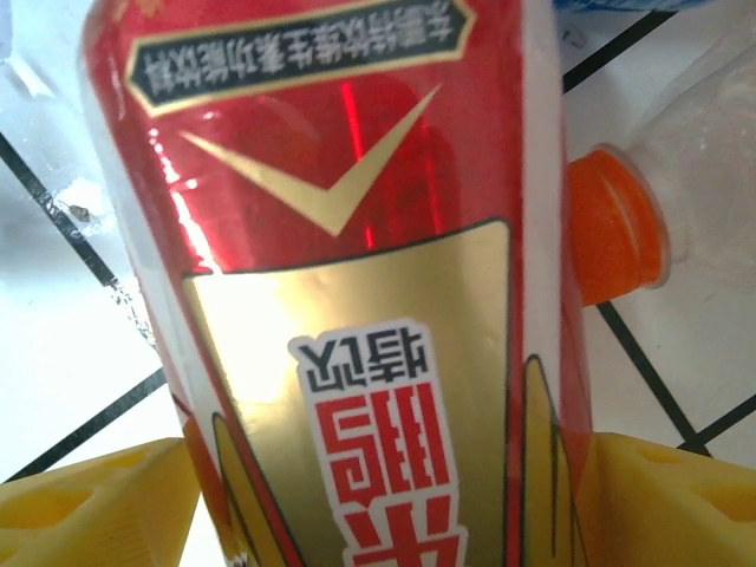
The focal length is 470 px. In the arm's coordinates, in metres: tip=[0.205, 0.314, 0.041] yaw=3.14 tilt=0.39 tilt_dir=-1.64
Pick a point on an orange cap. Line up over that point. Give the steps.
Orange cap: pixel (616, 229)
Going straight down, the gripper lands at: (388, 460)
Error right in the picture ≈ 0.044 m
Error up in the picture ≈ 0.045 m
Picture right, in the arm's axes = (cos(yaw), sin(yaw)) = (cos(3.14), sin(3.14)) = (-1.000, 0.002)
Picture up, in the arm's axes = (-sin(yaw), cos(yaw)) = (-0.002, -1.000)
Move = error right * picture right + error up * picture up = 0.044 * (-1.000, 0.002) + 0.045 * (-0.002, -1.000) = (-0.044, -0.045) m
Goal = tip + move = (0.205, 0.314) + (-0.044, -0.045) = (0.161, 0.269) m
Distance to move = sqrt((-0.044)^2 + (-0.045)^2) = 0.063 m
Lined up before moving (within 0.02 m)? 0.063 >= 0.02, so no
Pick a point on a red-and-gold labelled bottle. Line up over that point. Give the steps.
Red-and-gold labelled bottle: pixel (354, 295)
Going straight down, the gripper lands at: (388, 460)
Error right in the picture ≈ -0.004 m
Error up in the picture ≈ 0.037 m
Picture right, in the arm's axes = (cos(yaw), sin(yaw)) = (cos(3.14), sin(3.14)) = (-1.000, 0.002)
Picture up, in the arm's axes = (-sin(yaw), cos(yaw)) = (-0.002, -1.000)
Move = error right * picture right + error up * picture up = -0.004 * (-1.000, 0.002) + 0.037 * (-0.002, -1.000) = (0.004, -0.037) m
Goal = tip + move = (0.205, 0.314) + (0.004, -0.037) = (0.209, 0.277) m
Distance to move = sqrt(0.004^2 + (-0.037)^2) = 0.037 m
Lined up before moving (within 0.02 m)? 0.037 >= 0.02, so no
